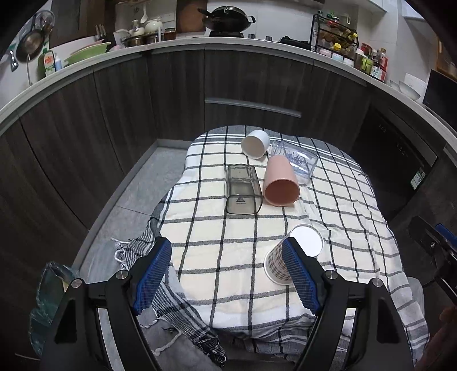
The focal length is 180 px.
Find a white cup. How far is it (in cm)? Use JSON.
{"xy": [255, 144], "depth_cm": 43.8}
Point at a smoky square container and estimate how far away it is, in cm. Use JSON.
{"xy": [243, 189], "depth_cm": 38.1}
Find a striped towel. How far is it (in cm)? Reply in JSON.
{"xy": [171, 308], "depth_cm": 19.0}
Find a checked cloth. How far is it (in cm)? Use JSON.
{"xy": [228, 228], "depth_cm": 32.0}
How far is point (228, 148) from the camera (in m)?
0.494
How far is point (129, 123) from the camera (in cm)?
86.6
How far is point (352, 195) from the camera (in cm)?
39.7
